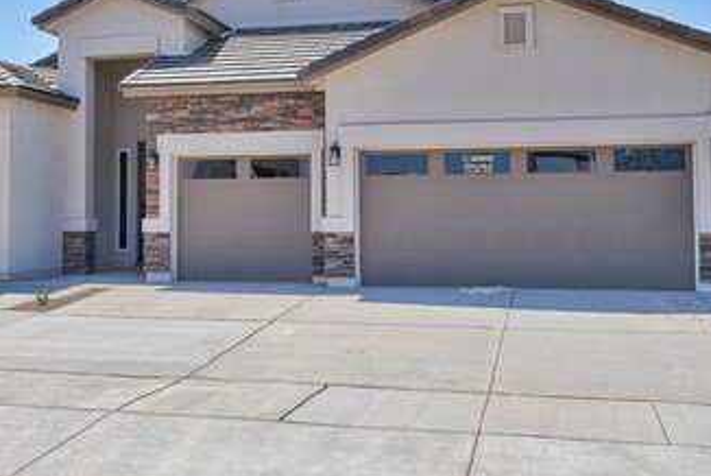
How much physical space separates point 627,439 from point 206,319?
727 centimetres

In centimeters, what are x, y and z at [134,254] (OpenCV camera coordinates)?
(-501, 37, 2210)

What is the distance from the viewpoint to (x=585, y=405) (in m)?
9.54

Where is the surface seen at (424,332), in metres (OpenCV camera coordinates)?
(0.88, 1.23, 13.13)

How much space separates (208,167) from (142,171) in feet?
11.0

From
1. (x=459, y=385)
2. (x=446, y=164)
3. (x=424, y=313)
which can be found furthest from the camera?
(x=446, y=164)

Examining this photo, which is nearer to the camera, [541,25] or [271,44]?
[541,25]

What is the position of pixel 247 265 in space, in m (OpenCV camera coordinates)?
(-2.07, 0.51, 18.83)

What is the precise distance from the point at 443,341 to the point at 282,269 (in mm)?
6672

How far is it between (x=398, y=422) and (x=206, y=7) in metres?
16.5

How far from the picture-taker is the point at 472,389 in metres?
10.1

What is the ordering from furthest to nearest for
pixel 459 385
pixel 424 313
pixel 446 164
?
pixel 446 164 > pixel 424 313 > pixel 459 385

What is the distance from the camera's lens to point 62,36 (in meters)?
20.9

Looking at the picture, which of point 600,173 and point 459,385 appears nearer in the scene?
point 459,385

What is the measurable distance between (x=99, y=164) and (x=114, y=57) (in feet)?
7.93

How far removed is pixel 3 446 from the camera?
8.03 m

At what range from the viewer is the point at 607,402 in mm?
9628

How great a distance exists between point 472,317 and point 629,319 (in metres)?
2.13

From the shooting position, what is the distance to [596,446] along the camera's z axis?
817 centimetres

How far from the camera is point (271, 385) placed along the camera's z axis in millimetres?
10240

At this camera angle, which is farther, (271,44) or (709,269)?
(271,44)

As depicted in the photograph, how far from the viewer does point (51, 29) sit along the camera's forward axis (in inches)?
823

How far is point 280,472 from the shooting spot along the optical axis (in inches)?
292
